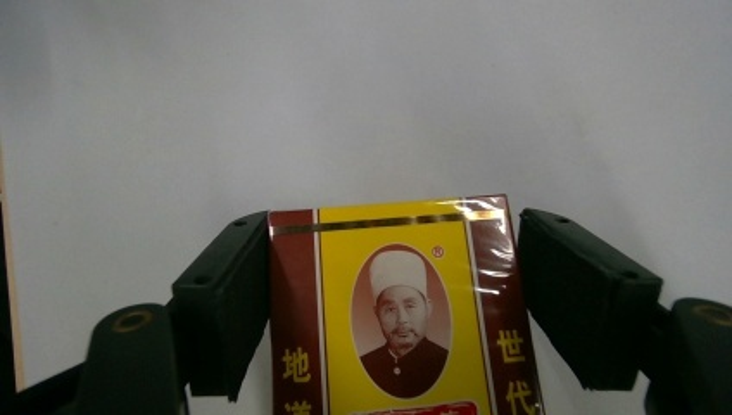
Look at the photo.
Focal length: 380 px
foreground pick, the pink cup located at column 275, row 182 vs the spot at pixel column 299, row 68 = No pink cup in view
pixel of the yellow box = column 401, row 312
